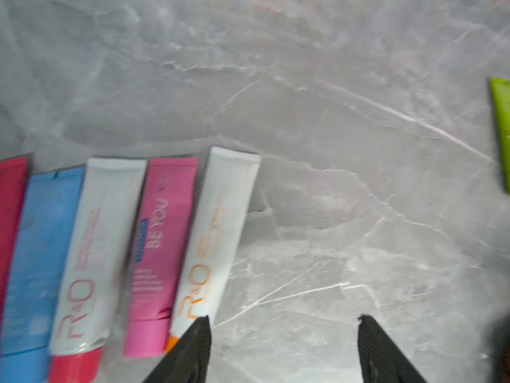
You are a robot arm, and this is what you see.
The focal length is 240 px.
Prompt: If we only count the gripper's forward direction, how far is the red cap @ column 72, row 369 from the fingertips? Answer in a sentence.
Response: The gripper's remaining advance to be level with the red cap @ column 72, row 369 is 0.029 m.

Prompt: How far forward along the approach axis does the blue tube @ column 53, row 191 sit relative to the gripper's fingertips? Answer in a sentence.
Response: In the pointing direction, the distance still to close between the jaws and the blue tube @ column 53, row 191 is 0.111 m.

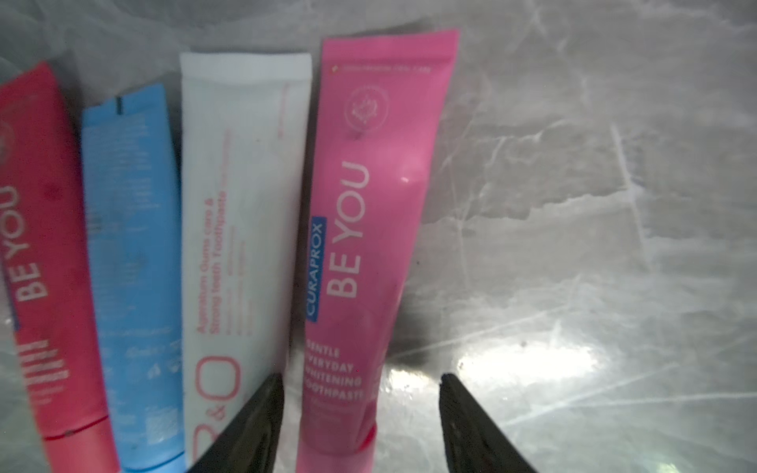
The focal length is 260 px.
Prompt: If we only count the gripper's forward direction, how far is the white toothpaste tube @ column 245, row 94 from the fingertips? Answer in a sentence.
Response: The gripper's remaining advance to be level with the white toothpaste tube @ column 245, row 94 is 0.037 m.

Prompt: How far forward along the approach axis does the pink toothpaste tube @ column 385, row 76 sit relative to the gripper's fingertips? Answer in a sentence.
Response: In the pointing direction, the distance still to close between the jaws and the pink toothpaste tube @ column 385, row 76 is 0.030 m.

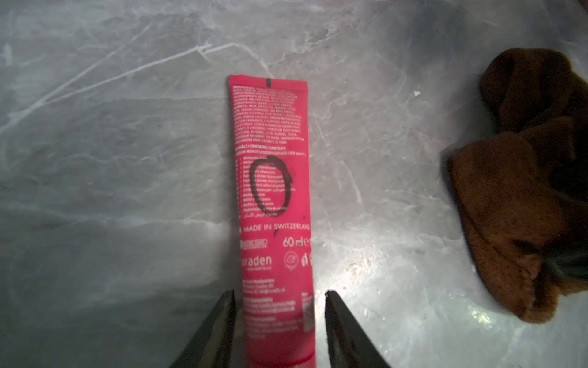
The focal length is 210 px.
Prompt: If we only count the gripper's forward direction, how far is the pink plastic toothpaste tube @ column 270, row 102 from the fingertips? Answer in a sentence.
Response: The gripper's remaining advance to be level with the pink plastic toothpaste tube is 0.050 m.

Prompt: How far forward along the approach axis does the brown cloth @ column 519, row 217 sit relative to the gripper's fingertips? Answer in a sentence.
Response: In the pointing direction, the distance still to close between the jaws and the brown cloth is 0.030 m.

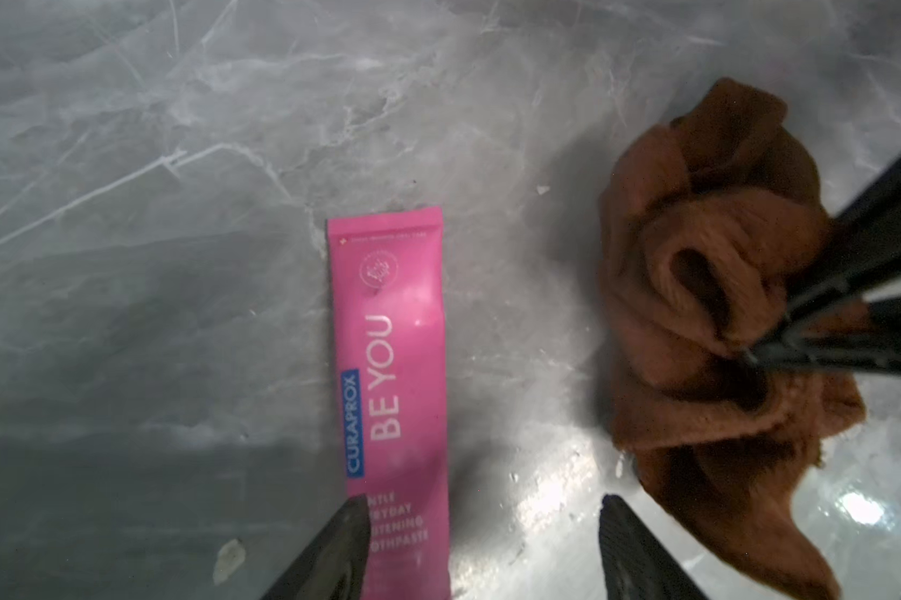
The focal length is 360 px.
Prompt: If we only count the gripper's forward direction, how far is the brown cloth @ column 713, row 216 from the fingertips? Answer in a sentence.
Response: The gripper's remaining advance to be level with the brown cloth is 0.035 m.

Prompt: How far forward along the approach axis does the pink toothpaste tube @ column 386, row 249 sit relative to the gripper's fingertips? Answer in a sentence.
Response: In the pointing direction, the distance still to close between the jaws and the pink toothpaste tube is 0.064 m.

